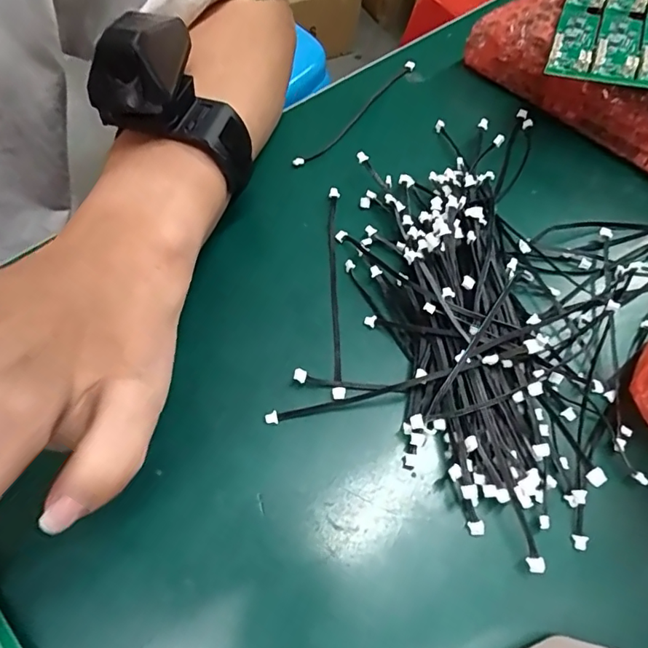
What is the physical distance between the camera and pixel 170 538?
212 mm

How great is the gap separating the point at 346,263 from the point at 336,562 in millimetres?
148

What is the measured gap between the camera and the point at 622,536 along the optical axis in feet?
0.692

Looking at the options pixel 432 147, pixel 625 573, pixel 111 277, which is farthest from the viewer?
pixel 432 147

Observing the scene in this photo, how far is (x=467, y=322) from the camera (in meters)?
0.232

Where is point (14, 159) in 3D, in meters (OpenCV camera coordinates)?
(-0.200, -0.106, 0.314)

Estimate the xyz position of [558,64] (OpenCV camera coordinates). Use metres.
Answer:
(0.134, -0.149, 0.279)

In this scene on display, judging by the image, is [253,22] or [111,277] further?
[253,22]

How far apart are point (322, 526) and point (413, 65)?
0.309 meters

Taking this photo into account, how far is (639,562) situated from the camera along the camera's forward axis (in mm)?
208

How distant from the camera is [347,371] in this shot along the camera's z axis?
241 millimetres

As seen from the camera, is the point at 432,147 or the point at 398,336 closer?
the point at 398,336

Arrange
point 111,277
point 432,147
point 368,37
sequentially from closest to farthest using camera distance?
point 111,277, point 432,147, point 368,37

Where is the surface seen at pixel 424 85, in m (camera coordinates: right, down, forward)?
(0.071, -0.167, 0.341)

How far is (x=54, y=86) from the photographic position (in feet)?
0.938

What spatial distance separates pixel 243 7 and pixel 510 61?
0.177 metres

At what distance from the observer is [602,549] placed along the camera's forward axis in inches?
8.20

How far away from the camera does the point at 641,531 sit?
21.3 cm

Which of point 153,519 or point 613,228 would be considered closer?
point 153,519

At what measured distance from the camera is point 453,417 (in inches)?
8.52

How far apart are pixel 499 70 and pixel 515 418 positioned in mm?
249

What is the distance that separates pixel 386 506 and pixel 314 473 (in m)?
0.035

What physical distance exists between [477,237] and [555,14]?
0.175 meters
